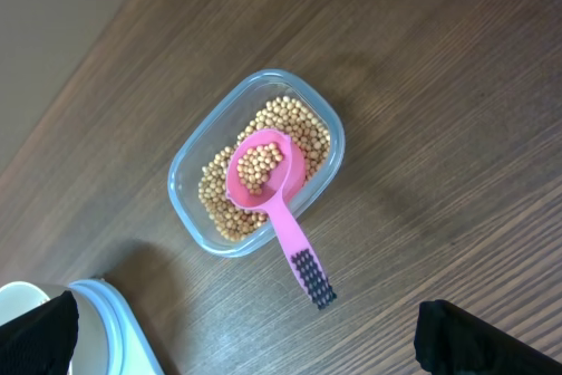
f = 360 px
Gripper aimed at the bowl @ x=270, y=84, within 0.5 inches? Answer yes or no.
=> no
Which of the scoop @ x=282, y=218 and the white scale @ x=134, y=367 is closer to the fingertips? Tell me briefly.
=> Closest is the scoop.
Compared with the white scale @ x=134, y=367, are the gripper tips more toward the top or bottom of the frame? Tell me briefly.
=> The gripper tips are closer to the top edge than the white scale @ x=134, y=367.
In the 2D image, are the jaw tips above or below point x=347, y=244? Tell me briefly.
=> In the 2D image, the jaw tips are below point x=347, y=244.
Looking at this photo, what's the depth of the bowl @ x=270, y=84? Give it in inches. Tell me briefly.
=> 12.3 inches or so.
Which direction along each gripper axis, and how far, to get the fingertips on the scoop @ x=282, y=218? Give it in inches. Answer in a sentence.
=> You'd move 0.9 inches to the right, 2.7 inches down and 6.6 inches forward.
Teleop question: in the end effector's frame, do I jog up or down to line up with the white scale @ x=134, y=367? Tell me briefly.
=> Go down.
